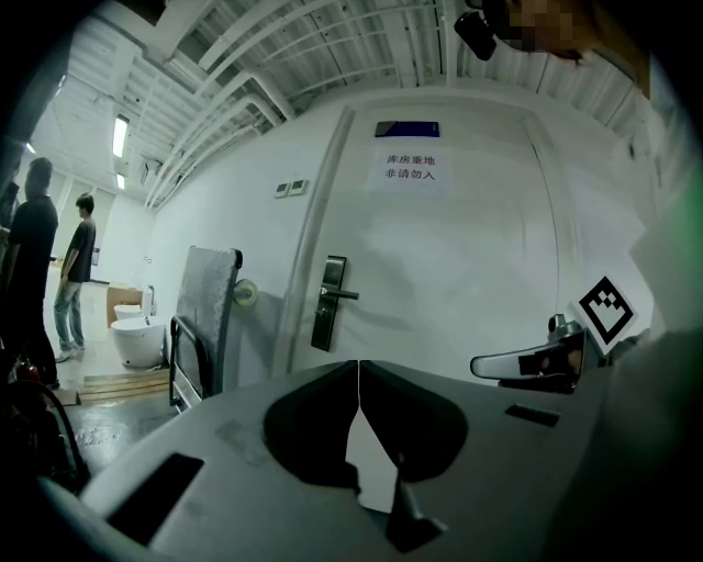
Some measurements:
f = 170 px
Along the viewing direction, how far away is point (286,238)? Answer in a sentence. I'd say 70.5 centimetres.
Any idea how far point (250,205) is from point (493,240)? Tell me briefly. Close to 117.4 centimetres.
More than 170 centimetres between the camera and point (250,205)? Return a boolean. False
